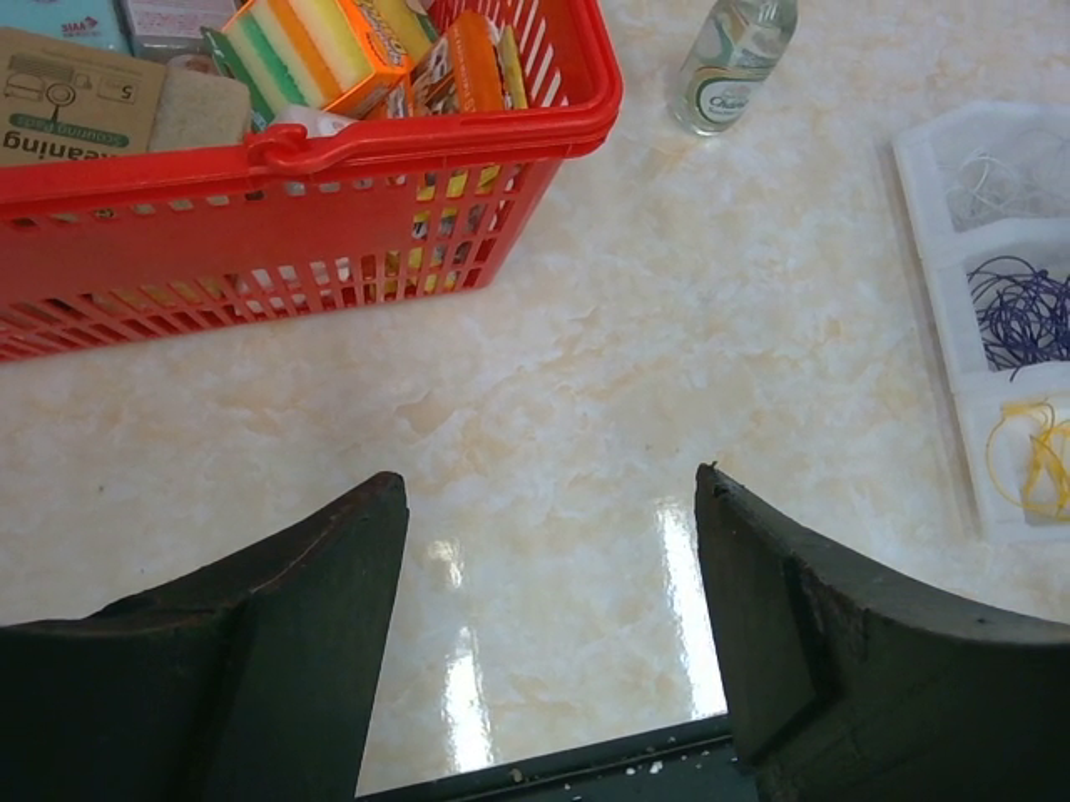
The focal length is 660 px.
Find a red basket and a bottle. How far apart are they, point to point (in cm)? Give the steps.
Red basket: pixel (131, 249), depth ≈ 31.5 cm
Bottle: pixel (744, 37), depth ≈ 48.0 cm
Difference in the image plane ≈ 40.1 cm
Depth difference = 48.0 − 31.5 = 16.5 cm
Distance = √(difference in the image plane² + depth difference²) = √(40.1² + 16.5²) = 43.4 cm
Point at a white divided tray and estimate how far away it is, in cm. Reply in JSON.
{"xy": [987, 171], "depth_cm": 57.8}
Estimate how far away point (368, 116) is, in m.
0.44
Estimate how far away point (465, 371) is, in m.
0.49
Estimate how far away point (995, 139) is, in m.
0.59
